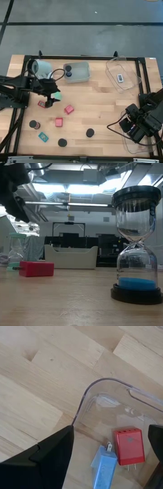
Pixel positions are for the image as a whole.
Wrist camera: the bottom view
1. how far forward along the tool axis is the red charger @ x=128, y=445 relative to the finger tips
Measure in centimetres. Reply in plain English.
12 centimetres ahead.
2. In the wrist view, how should the gripper be shifted to sit in line with the red charger @ x=128, y=445 in centimetres? Reply in plain English.
Move 4 centimetres right and 10 centimetres down.
